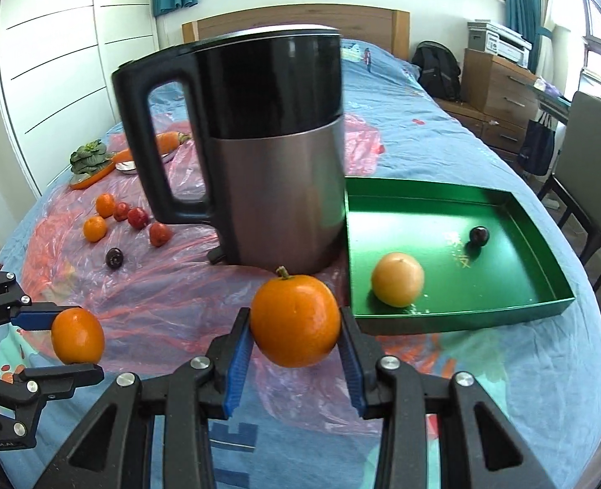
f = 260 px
Tell me if the upright kettle at pixel (277,155) is nearer to the camera than 10 centimetres.
(a) Yes (b) No
b
Distance between the dark plum at pixel (479,235) and the stemmed orange at pixel (296,320) please
(a) 73.6 centimetres (b) 117.9 centimetres (c) 45.9 centimetres (d) 28.6 centimetres
d
Not the pixel distance, the real one: how far is the bed at pixel (448,143) from the upright kettle at pixel (277,155)?
(a) 101.1 centimetres (b) 54.8 centimetres (c) 344.2 centimetres (d) 186.6 centimetres
b
What's the range from the camera to the spot at pixel (251,187)?
(a) 20.0 centimetres (b) 12.5 centimetres
a
